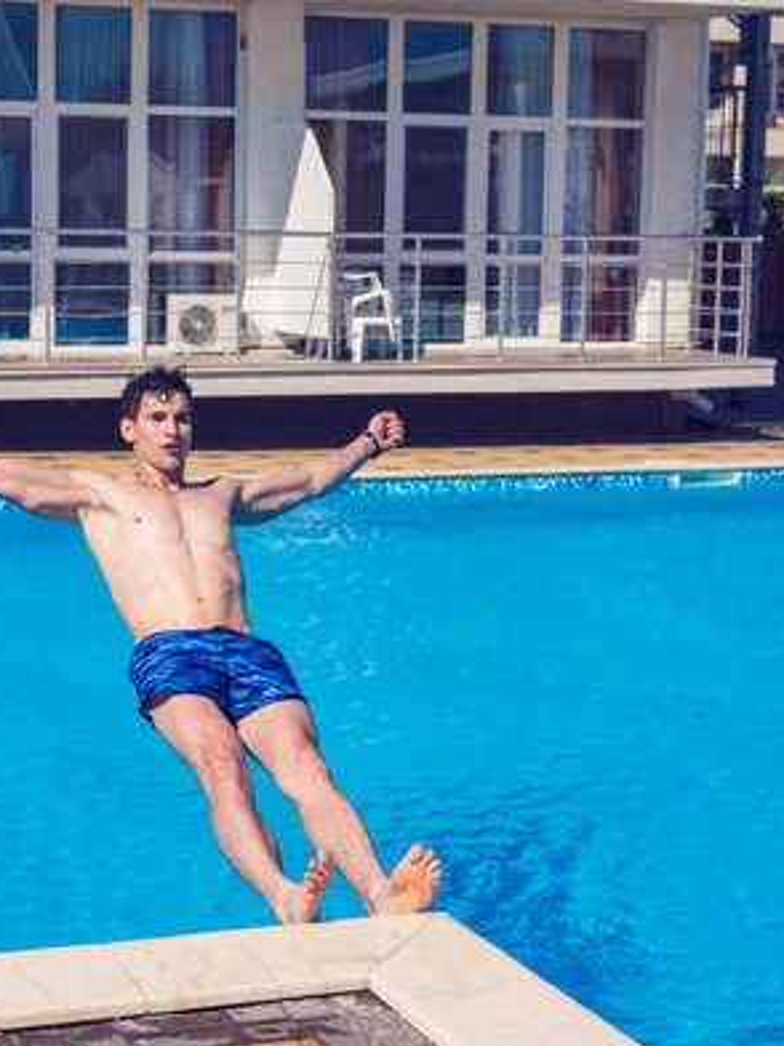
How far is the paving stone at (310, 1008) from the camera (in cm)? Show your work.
Edges: (286, 1010), (329, 1008)
Real size: about 8.8 cm
Size in the image = sqrt((329 - 286)^2 + (1010 - 1008)^2) = 43 px
Focal length: about 2230 px
Distance from the camera = focal length * real size / size in the image = 2230 * 8.8 / 43 = 456.4 cm
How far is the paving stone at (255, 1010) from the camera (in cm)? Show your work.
Edges: (230, 1015), (281, 1010)
Real size: about 10.4 cm
Size in the image = sqrt((281 - 230)^2 + (1015 - 1010)^2) = 51 px
Distance from the camera = focal length * real size / size in the image = 2230 * 10.4 / 51 = 454.7 cm
